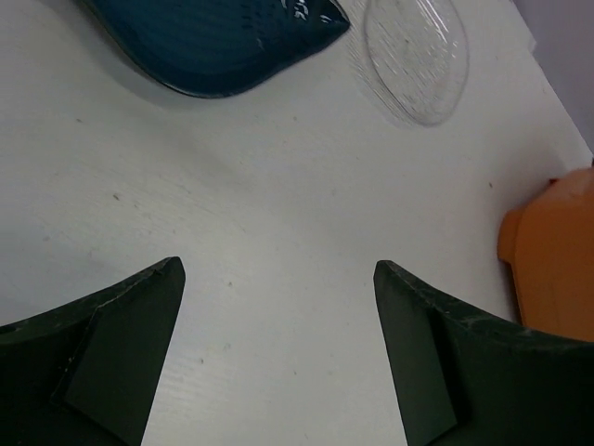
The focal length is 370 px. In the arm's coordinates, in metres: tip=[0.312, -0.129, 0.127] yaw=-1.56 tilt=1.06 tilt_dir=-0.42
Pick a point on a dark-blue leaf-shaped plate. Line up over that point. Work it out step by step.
Dark-blue leaf-shaped plate: at (213, 46)
Spot straight below the gripper: (183, 256)
Offset right in the image ~ 0.010 m
Offset up in the image ~ 0.134 m
Image right, in the arm's axes = (cos(yaw), sin(yaw)) = (cos(-1.56), sin(-1.56)) = (0.011, -1.000)
Image up, in the arm's axes = (-sin(yaw), cos(yaw)) = (1.000, 0.011)
Move = offset right * image right + offset up * image up = 0.010 * (0.011, -1.000) + 0.134 * (1.000, 0.011) = (0.134, -0.009) m
New position = tip + move = (0.312, -0.129) + (0.134, -0.009) = (0.446, -0.138) m
Length of the move = sqrt(0.134**2 + (-0.009)**2) = 0.134 m
Lined up before the move (within 0.02 m)? 0.134 >= 0.02, so no
